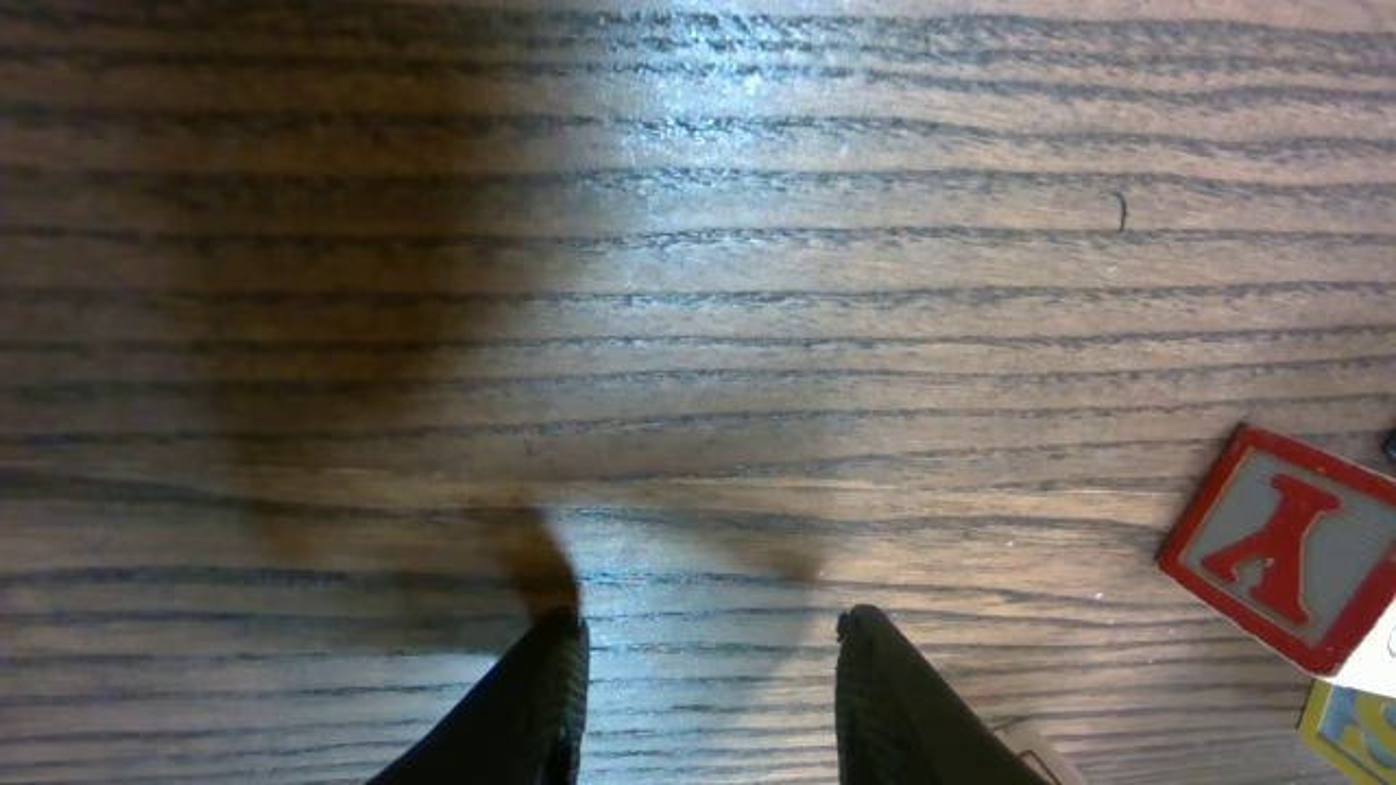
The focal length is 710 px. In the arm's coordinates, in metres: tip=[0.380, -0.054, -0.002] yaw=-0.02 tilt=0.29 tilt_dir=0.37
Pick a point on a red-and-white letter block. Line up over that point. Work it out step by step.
Red-and-white letter block: at (1288, 541)
Going straight down, the gripper lands at: (682, 613)
Error right in the image: about 0.092 m
Error up in the image: about 0.007 m
Image right, in the arm's axes = (cos(yaw), sin(yaw)) = (cos(-0.02), sin(-0.02)) = (1.000, -0.020)
Image up, in the arm's axes = (-sin(yaw), cos(yaw)) = (0.020, 1.000)
Move = error right * image right + error up * image up = 0.092 * (1.000, -0.020) + 0.007 * (0.020, 1.000) = (0.092, 0.005) m
Goal = tip + move = (0.380, -0.054) + (0.092, 0.005) = (0.472, -0.049) m
Length of the move = sqrt(0.092^2 + 0.005^2) = 0.092 m
Already lined up (within 0.02 m)? 0.092 >= 0.02, so no
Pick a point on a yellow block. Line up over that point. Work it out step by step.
Yellow block: at (1360, 722)
Going straight down, the gripper lands at: (682, 613)
Error right in the image: about 0.143 m
Error up in the image: about -0.049 m
Image right, in the arm's axes = (cos(yaw), sin(yaw)) = (cos(-0.02), sin(-0.02)) = (1.000, -0.020)
Image up, in the arm's axes = (-sin(yaw), cos(yaw)) = (0.020, 1.000)
Move = error right * image right + error up * image up = 0.143 * (1.000, -0.020) + (-0.049) * (0.020, 1.000) = (0.142, -0.052) m
Goal = tip + move = (0.380, -0.054) + (0.142, -0.052) = (0.522, -0.106) m
Length of the move = sqrt(0.142^2 + (-0.052)^2) = 0.151 m
Already lined up (within 0.02 m)? 0.151 >= 0.02, so no
